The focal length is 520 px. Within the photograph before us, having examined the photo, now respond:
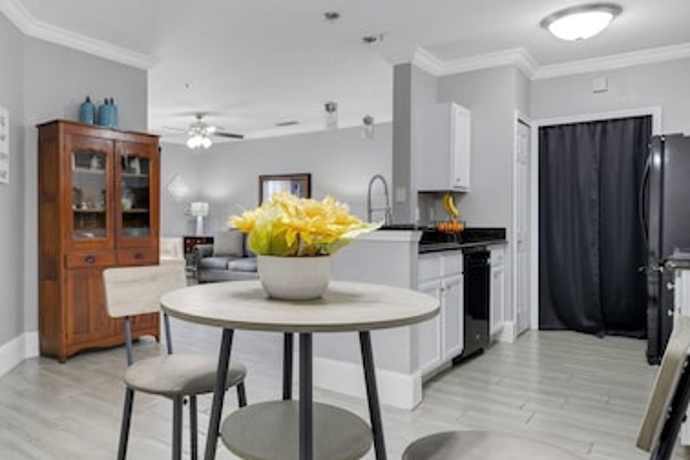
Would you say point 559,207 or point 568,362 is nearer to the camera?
point 568,362

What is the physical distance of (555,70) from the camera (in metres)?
5.27

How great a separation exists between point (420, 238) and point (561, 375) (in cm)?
157

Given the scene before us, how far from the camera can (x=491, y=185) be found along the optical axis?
5.01 meters

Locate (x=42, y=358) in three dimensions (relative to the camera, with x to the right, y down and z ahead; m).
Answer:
(-2.26, 0.96, 3.60)

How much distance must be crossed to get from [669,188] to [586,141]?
1.15 metres

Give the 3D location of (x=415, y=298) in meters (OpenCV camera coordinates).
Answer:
(0.17, 0.18, 1.42)

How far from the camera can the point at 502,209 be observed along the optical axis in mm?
4976

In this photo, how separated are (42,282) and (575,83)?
16.3ft

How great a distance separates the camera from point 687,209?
423cm

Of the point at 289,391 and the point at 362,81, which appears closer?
the point at 289,391

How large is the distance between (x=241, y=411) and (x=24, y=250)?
305 cm

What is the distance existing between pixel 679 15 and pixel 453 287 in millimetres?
2539

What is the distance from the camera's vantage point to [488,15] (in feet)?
13.0

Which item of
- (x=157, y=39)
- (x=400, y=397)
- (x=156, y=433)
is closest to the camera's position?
(x=156, y=433)

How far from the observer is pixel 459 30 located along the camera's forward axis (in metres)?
4.21

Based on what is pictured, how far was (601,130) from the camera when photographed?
523cm

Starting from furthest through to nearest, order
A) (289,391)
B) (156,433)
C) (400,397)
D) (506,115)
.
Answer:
(506,115)
(400,397)
(156,433)
(289,391)

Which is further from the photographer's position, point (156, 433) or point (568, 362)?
point (568, 362)

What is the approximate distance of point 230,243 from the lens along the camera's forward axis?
8.66 m

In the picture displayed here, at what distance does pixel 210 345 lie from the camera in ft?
14.2

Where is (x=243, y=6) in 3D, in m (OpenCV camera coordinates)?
(-0.72, -1.57, 3.58)

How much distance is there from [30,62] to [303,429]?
3.76 meters
